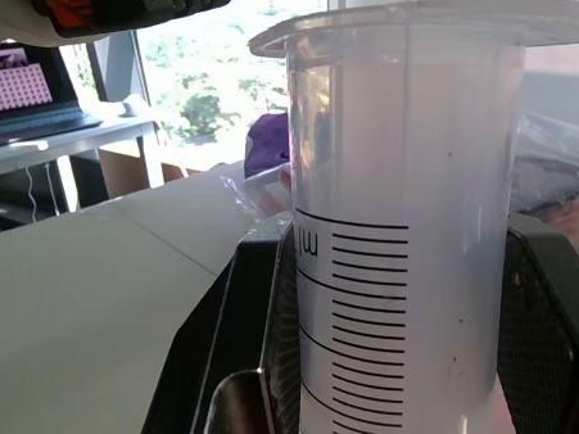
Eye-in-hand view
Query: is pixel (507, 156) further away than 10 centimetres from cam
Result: No
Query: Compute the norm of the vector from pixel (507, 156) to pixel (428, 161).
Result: 1.5 centimetres
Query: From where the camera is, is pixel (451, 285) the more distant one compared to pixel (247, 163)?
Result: No
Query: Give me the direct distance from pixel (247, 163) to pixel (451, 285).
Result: 56.6 centimetres
